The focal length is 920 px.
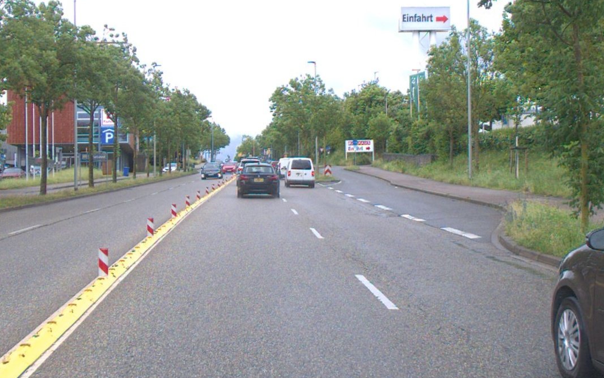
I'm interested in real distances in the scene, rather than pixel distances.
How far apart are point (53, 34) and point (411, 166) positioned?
45175 mm

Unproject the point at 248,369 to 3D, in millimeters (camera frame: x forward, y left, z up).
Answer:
(6927, 409, -1290)

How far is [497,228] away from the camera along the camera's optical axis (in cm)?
2180

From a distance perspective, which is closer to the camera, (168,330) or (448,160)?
(168,330)

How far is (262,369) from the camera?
6.99m

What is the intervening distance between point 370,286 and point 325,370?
461 centimetres

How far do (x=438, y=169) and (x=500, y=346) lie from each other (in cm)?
5528

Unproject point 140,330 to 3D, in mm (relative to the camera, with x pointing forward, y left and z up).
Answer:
(8351, 1476, -1235)

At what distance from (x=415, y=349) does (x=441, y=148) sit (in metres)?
64.0

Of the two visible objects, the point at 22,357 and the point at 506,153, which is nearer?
the point at 22,357

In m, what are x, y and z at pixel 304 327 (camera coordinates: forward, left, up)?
(8.59, -0.02, -1.23)

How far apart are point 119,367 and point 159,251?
8.72m

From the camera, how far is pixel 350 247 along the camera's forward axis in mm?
17022

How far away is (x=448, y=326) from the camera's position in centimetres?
900

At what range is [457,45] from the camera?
52.1 meters

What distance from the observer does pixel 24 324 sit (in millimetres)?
8609

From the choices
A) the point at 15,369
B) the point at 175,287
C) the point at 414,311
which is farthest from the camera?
the point at 175,287

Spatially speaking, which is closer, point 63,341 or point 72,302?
point 63,341

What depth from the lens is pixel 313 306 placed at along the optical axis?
9.93 metres

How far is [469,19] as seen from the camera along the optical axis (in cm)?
5278

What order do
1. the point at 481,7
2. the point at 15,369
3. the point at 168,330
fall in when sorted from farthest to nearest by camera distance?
the point at 481,7 → the point at 168,330 → the point at 15,369

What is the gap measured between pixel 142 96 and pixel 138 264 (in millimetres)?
50434

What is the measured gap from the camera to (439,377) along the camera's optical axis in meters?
6.79
